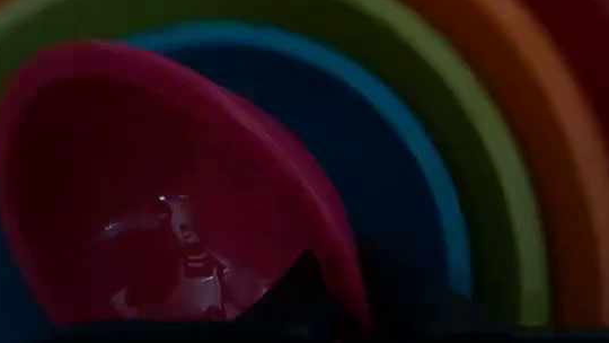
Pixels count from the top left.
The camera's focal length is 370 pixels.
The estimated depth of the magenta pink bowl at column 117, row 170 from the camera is 0.122 m.
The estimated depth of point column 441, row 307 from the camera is 0.062 m.
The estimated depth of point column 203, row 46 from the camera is 0.131 m.
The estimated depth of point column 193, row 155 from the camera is 0.124 m.
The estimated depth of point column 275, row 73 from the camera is 0.132 m.
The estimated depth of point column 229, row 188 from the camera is 0.125 m.
